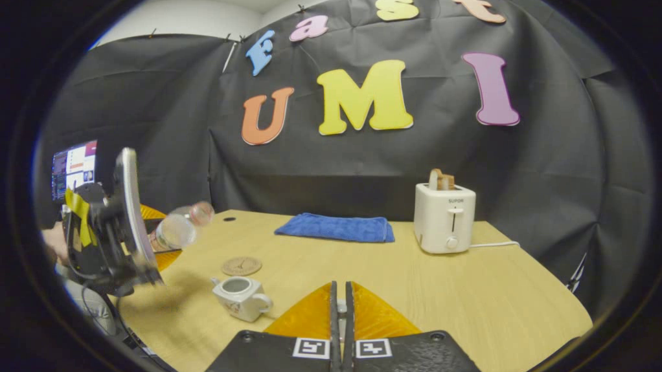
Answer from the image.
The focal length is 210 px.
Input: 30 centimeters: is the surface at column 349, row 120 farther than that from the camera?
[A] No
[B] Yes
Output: [B]
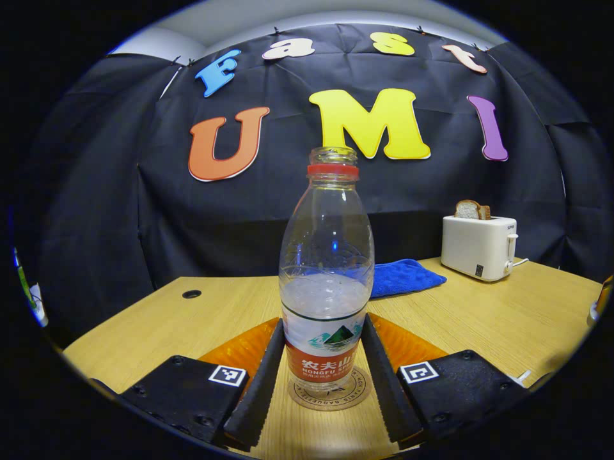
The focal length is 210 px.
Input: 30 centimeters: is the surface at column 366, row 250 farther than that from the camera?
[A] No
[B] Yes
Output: [A]
